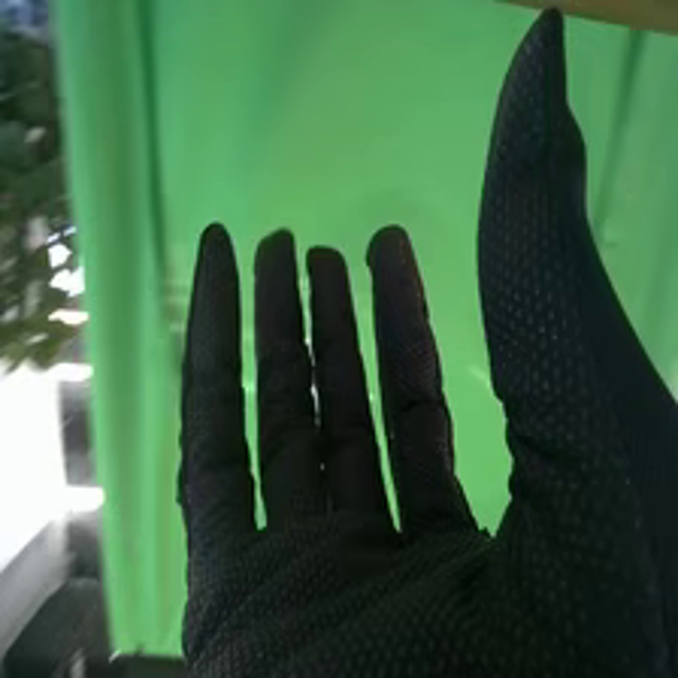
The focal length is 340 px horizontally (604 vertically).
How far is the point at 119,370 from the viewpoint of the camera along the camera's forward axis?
1075mm

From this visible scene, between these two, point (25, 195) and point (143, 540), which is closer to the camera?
point (143, 540)

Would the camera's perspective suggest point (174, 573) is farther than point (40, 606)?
No

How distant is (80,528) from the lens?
3292 millimetres

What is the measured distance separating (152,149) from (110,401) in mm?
468

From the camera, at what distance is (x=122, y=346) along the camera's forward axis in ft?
3.506

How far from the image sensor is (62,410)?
313.3 centimetres

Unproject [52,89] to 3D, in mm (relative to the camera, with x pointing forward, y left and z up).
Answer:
(2093, 1785, 860)

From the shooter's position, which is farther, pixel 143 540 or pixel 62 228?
pixel 62 228

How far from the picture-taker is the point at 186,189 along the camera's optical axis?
1046 mm

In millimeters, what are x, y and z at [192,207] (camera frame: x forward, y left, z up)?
(1055, 464, 225)

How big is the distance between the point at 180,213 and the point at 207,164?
4.83 inches

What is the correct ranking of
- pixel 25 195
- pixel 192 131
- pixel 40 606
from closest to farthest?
pixel 192 131, pixel 25 195, pixel 40 606

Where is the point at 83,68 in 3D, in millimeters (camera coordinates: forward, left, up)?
(950, 726, 424)

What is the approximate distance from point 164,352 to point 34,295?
1.971 metres

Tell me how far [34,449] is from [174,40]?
2.920 m

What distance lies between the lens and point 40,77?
6.777 feet

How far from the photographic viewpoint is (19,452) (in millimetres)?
2656

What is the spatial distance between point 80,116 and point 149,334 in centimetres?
39.2

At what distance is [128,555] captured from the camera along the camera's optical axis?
1.172 meters

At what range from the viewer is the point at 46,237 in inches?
90.52

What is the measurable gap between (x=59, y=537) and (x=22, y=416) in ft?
3.090

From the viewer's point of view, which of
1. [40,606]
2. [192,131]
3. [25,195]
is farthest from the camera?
[40,606]
